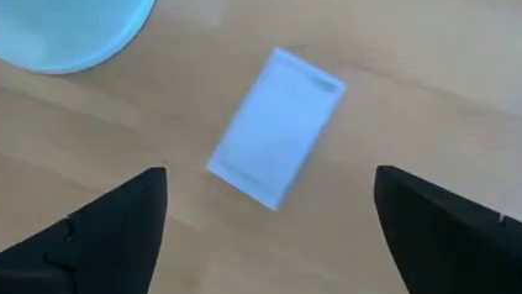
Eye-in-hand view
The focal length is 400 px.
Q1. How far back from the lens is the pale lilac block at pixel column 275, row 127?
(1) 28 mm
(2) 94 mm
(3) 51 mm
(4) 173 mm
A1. (4) 173 mm

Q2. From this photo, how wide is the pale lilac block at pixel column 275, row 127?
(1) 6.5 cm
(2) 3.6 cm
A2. (2) 3.6 cm

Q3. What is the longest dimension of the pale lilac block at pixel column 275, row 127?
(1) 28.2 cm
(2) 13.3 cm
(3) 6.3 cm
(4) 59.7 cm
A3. (3) 6.3 cm

